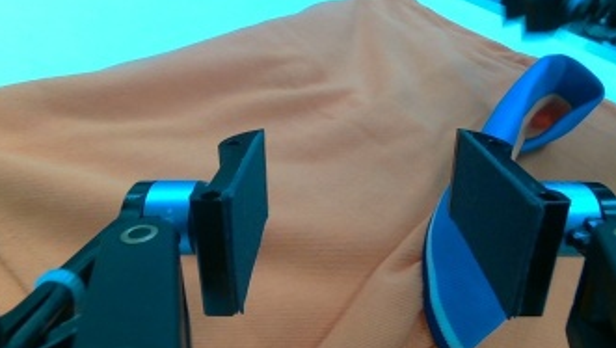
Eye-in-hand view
- From where the camera stands, is the spot at pixel (x=540, y=157) or the spot at pixel (x=324, y=263) closer?
- the spot at pixel (x=324, y=263)
- Find which of the spot at pixel (x=477, y=53) and the spot at pixel (x=486, y=170) lies farther from the camera.
- the spot at pixel (x=477, y=53)
- the spot at pixel (x=494, y=23) or the spot at pixel (x=34, y=58) nearer to camera
- the spot at pixel (x=34, y=58)
- What is the distance between the camera and the spot at pixel (x=401, y=49)? I need it in m.
- 0.344 metres
- what is distance between the spot at pixel (x=34, y=58) and the spot at pixel (x=401, y=49)
I need it in m.
- 0.267 metres
